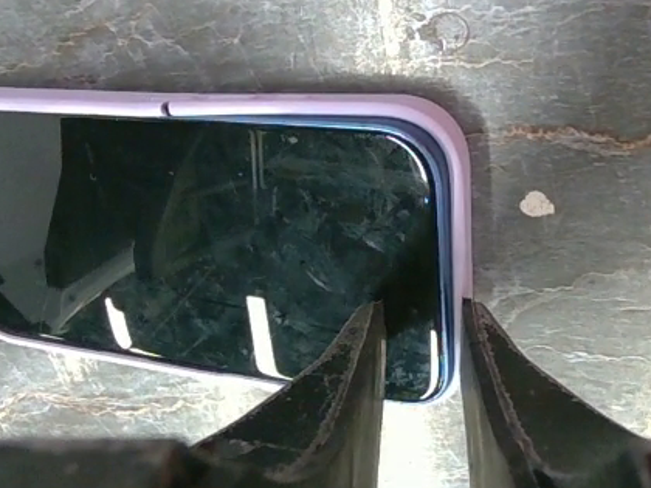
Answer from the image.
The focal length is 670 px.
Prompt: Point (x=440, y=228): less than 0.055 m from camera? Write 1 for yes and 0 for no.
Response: 0

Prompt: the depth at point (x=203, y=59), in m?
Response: Point (x=203, y=59) sits about 0.157 m away.

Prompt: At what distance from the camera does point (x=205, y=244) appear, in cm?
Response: That's 16.4 cm.

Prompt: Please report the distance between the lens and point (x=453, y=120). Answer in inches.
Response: Around 5.5 in.

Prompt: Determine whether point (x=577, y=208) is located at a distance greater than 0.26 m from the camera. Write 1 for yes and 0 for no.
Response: 0

